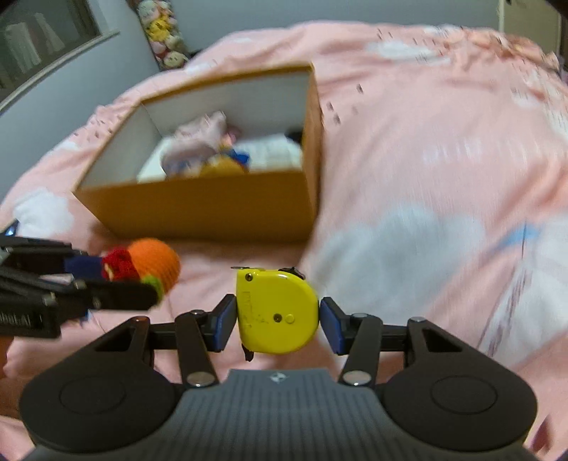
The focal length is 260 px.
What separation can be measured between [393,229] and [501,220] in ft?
0.249

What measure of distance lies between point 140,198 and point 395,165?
247 mm

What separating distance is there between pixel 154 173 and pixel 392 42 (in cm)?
65.4

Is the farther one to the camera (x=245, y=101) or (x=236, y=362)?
(x=245, y=101)

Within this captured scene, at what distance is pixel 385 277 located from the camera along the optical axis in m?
0.167

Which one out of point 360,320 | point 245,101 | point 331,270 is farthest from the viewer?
point 245,101

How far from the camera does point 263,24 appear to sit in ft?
4.909

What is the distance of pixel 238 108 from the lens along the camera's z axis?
0.380 m

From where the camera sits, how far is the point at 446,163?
0.514 ft

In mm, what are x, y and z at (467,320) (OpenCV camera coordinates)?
(94, 40, 104)

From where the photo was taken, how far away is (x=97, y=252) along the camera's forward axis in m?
0.305

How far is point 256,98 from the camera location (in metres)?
0.360

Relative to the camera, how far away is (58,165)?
368mm

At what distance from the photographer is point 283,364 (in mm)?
208

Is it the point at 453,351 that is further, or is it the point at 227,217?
the point at 227,217

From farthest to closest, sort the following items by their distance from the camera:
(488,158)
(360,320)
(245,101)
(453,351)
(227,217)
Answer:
(245,101), (227,217), (488,158), (360,320), (453,351)

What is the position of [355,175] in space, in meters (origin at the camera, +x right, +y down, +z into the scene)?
(0.071, -0.060, 0.235)

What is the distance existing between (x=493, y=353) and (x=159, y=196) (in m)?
0.290

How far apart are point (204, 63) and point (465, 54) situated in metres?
0.860

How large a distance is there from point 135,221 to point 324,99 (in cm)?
36.1

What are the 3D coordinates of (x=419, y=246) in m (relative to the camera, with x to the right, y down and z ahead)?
(0.088, 0.004, 0.151)

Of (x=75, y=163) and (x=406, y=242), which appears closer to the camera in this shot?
(x=406, y=242)

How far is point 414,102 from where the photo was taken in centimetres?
24.6
